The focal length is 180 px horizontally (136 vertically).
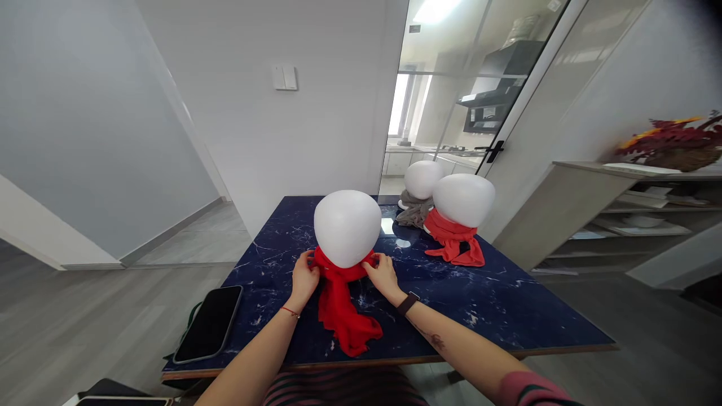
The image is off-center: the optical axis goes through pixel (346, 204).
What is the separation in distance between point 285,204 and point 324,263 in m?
0.525

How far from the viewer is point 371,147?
79.9 centimetres

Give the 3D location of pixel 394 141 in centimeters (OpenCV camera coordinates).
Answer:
(85.3, -149.2, 314.2)

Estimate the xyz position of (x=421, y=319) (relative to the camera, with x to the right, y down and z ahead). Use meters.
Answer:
(0.140, 0.286, 0.326)

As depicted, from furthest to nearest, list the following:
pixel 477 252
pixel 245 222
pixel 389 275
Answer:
pixel 245 222 → pixel 477 252 → pixel 389 275

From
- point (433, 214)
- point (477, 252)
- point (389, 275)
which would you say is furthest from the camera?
point (433, 214)

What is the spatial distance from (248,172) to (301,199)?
511 mm

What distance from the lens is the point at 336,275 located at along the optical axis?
423mm

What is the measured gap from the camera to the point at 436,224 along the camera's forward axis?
0.604 metres

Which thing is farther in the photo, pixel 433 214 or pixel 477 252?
pixel 433 214

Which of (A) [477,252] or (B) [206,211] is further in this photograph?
(B) [206,211]

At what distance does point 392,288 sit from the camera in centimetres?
37.1

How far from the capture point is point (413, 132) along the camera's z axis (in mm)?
2977

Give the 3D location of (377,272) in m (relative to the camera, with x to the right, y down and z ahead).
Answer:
(0.070, 0.208, 0.401)

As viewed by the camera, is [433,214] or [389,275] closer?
[389,275]

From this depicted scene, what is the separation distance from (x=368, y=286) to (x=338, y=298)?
0.306 feet

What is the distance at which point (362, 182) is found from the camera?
875 mm

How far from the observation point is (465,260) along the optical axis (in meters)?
0.517

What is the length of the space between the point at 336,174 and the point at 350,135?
24.2 centimetres

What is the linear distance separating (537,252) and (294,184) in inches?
63.87

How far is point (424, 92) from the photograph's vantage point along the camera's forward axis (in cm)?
269.8

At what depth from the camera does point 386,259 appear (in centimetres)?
45.2

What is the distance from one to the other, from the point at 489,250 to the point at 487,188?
0.276 meters
